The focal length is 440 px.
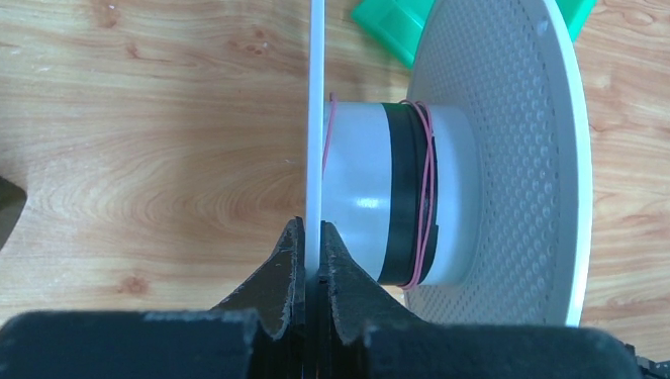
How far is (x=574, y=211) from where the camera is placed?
0.344ft

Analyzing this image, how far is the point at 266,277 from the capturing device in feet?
0.312

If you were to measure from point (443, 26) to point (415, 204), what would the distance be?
0.282ft

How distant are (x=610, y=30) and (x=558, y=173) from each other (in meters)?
0.393

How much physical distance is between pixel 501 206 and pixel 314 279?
7.4cm

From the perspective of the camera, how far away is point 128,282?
26.3cm

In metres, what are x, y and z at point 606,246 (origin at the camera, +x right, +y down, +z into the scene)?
(0.272, 0.057, 0.449)

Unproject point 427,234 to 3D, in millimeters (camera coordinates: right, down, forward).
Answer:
(33, 16, 159)

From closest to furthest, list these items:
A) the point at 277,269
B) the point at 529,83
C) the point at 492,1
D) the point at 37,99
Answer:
the point at 277,269
the point at 529,83
the point at 492,1
the point at 37,99

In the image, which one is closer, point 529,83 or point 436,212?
point 529,83

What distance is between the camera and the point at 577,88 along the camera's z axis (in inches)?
4.28

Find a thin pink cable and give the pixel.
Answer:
(426, 187)

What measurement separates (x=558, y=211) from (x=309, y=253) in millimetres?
63

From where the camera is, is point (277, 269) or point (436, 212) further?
point (436, 212)

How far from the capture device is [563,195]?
4.32 inches

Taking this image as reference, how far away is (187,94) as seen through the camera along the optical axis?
10.43 inches

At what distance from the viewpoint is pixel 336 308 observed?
0.257ft

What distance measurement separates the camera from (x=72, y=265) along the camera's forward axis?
249mm
